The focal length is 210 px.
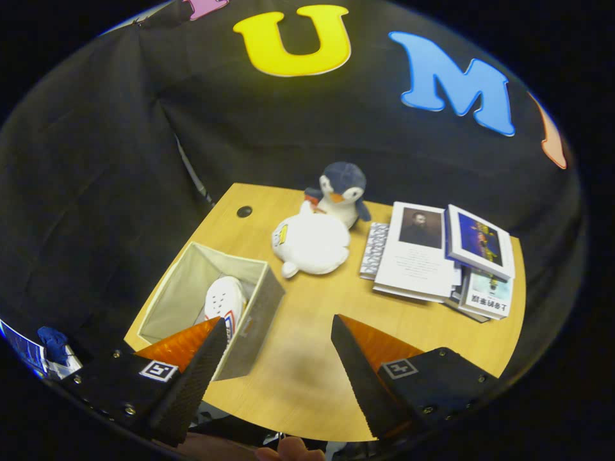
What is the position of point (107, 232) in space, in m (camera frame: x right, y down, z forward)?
(-0.858, -0.002, 0.606)

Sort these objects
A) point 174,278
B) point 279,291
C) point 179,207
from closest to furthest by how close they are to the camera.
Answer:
point 174,278, point 279,291, point 179,207

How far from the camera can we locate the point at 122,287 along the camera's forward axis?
692 mm

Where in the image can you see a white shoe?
[222,301]

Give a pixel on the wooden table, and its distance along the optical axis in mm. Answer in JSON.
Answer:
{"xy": [312, 320], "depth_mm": 426}

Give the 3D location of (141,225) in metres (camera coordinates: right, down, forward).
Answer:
(-0.775, -0.036, 0.765)

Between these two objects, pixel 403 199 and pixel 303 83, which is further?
pixel 403 199

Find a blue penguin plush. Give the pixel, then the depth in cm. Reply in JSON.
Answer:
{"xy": [341, 189], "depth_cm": 43.1}

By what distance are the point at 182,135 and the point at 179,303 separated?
0.870 m

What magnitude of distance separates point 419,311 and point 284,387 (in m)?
0.348

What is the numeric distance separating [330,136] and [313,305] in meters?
0.529

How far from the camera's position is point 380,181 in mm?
619

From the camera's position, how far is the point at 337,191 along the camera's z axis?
1.437 feet

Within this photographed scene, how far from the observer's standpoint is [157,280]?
895mm

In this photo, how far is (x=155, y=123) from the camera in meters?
0.663

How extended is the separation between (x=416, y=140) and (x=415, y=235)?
29.2 cm

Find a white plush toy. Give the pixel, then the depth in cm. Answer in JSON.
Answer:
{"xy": [311, 244], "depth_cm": 44.2}

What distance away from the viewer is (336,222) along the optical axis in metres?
0.467

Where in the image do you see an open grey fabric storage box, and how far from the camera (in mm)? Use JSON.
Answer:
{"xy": [254, 307], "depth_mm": 314}

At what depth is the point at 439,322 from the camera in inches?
14.32

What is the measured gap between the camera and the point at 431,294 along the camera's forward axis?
33.7 cm

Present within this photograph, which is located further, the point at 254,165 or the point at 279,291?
the point at 254,165
